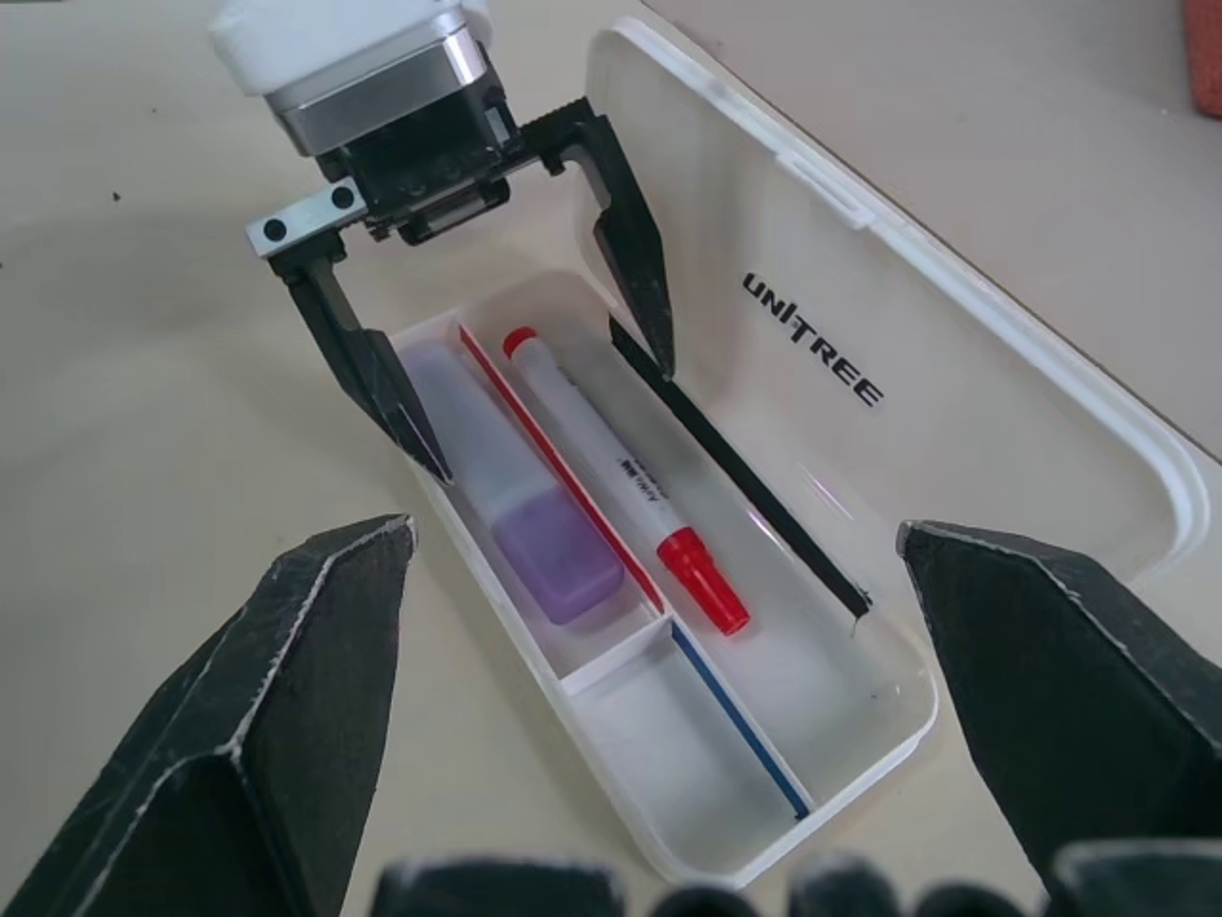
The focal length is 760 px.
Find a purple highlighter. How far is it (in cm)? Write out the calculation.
Position in the image: (566, 564)
Edges: (469, 501), (536, 453)
Size in pixels = sqrt((536 - 469)^2 + (501 - 453)^2) = 82 px
Real size: about 2.6 cm
Distance from the camera = focal length * real size / size in pixels = 760 * 2.6 / 82 = 24.1 cm
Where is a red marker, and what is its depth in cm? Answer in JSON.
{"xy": [684, 554], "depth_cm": 22.3}
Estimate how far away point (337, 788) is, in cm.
7.3
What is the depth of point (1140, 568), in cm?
14.5
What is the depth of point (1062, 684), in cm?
7.1
